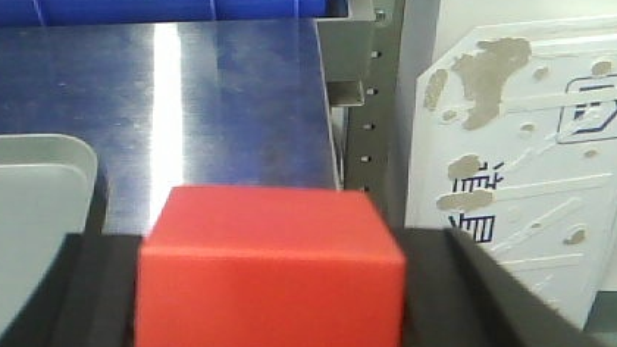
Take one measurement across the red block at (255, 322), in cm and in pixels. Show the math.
Actual span ≈ 3.2 cm
Endpoints: (135, 322), (403, 322)
Span in pixels = 403 − 135 = 268 px
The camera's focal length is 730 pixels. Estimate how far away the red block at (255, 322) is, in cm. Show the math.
Distance = focal length × actual span / span in pixels = 730 × 3.2 / 268 = 8.7 cm
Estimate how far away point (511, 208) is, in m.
0.991
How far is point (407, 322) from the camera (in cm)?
9.2
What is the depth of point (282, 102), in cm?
48.4
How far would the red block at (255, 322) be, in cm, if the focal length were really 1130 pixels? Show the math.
Distance = focal length × actual span / span in pixels = 1130 × 3.2 / 268 = 13.5 cm
